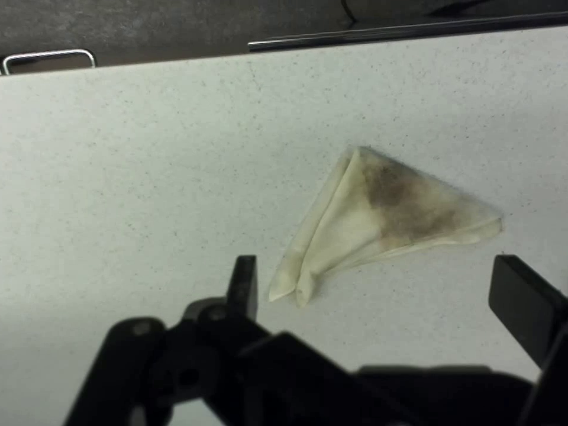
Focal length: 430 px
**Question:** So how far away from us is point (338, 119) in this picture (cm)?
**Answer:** 44.1 cm.

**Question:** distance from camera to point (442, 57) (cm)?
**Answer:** 41.7 cm.

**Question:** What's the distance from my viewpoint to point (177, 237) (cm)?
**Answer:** 49.3 cm.

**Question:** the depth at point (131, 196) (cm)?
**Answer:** 47.2 cm.

